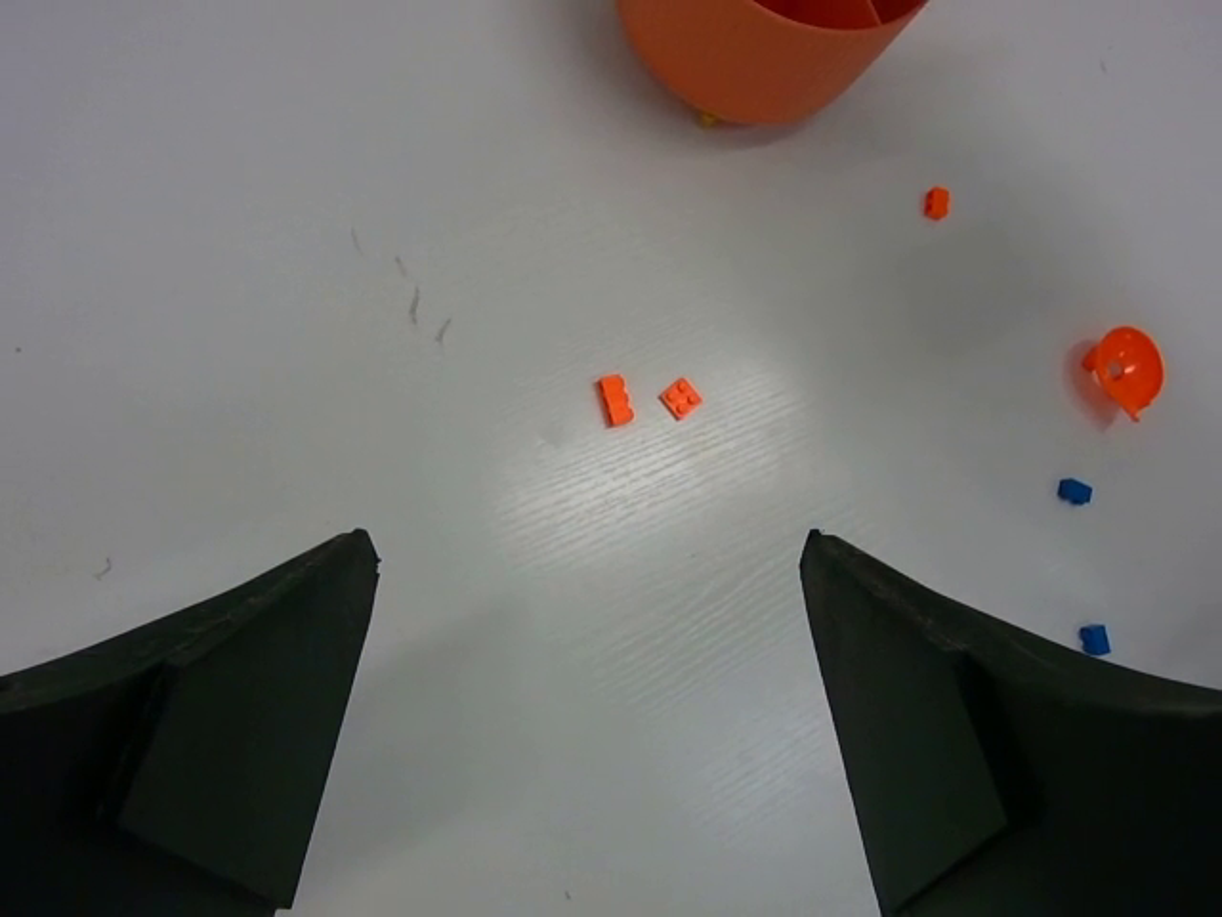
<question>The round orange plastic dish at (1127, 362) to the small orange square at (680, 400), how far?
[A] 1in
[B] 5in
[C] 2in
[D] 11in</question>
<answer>[D] 11in</answer>
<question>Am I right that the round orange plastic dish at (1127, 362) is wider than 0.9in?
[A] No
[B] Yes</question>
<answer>[B] Yes</answer>
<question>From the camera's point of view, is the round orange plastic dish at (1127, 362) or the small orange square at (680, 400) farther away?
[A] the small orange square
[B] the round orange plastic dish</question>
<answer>[B] the round orange plastic dish</answer>
